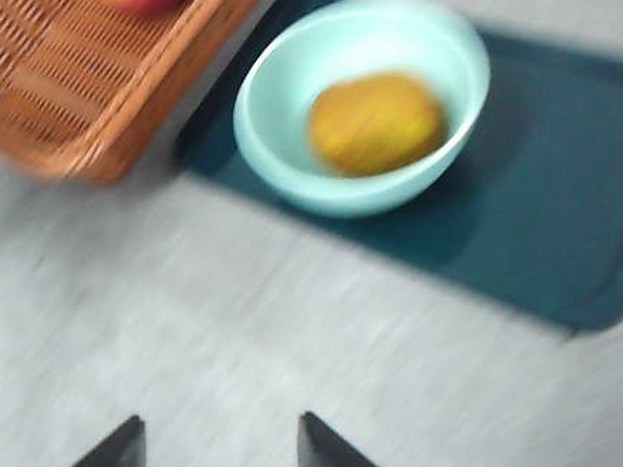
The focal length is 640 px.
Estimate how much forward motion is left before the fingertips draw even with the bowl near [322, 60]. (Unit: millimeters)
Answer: Approx. 285 millimeters.
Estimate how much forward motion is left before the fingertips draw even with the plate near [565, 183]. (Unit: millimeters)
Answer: Approx. 219 millimeters.
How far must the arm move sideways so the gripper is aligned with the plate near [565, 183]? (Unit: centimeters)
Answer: Estimate: 17.5 centimeters right.
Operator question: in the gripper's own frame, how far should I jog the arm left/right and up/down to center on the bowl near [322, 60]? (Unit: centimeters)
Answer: It's 5.9 centimeters right and 5.6 centimeters up in the gripper's frame.
